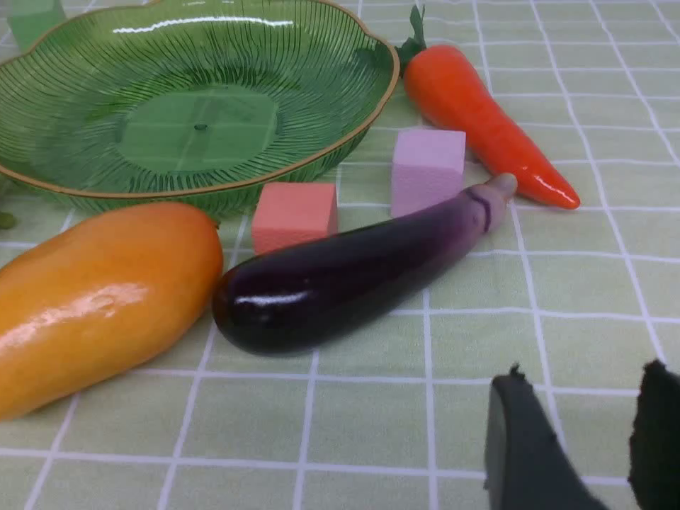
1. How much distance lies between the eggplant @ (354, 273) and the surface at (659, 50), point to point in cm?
32.7 centimeters.
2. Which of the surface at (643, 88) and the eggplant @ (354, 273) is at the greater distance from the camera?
The surface at (643, 88).
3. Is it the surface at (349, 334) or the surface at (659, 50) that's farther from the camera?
The surface at (659, 50).
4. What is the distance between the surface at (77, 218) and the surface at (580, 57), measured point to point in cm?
34.7 centimeters.
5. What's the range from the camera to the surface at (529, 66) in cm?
44.6 centimeters.
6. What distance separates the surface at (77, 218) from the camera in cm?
34.8 centimeters.
